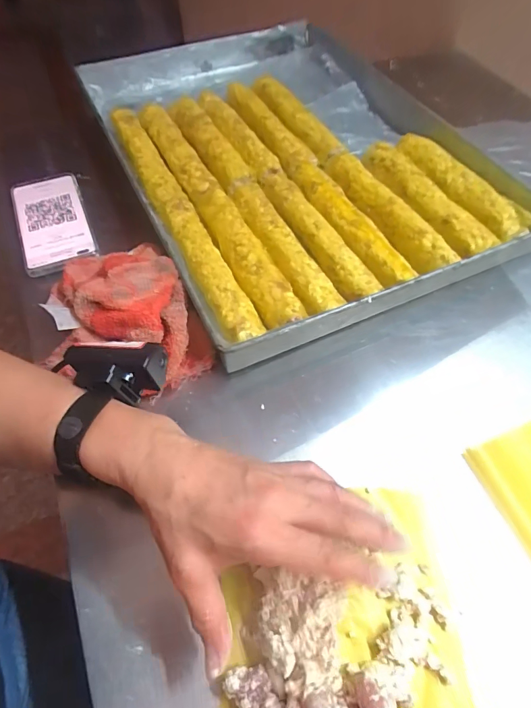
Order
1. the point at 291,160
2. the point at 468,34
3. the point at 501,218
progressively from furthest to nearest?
the point at 468,34 > the point at 291,160 > the point at 501,218

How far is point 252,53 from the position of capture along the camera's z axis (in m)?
0.684

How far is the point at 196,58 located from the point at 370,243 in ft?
1.503

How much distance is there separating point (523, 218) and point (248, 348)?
344 mm

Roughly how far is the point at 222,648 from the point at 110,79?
0.731 metres

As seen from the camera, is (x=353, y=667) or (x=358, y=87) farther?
(x=358, y=87)

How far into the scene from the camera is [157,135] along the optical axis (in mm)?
538

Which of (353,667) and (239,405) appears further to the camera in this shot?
(239,405)

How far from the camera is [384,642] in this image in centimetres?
24.8

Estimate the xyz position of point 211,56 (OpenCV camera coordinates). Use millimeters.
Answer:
(-88, -481, 683)

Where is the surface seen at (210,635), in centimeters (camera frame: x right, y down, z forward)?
(-3.2, 16.2, 22.0)

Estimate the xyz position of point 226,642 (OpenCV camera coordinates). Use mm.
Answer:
(-23, 166, 220)

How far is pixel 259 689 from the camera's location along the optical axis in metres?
0.233

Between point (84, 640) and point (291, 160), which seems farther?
point (291, 160)

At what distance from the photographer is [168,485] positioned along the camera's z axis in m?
0.237

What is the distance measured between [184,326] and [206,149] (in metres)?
0.300

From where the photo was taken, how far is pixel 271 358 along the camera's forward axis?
381mm

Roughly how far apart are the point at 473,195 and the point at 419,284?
0.168m

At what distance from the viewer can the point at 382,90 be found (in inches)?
22.43

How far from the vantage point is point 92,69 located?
2.063 ft

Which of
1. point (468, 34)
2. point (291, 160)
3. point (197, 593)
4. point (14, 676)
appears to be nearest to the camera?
point (197, 593)

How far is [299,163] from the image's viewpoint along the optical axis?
0.507 meters

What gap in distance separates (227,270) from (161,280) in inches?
2.65
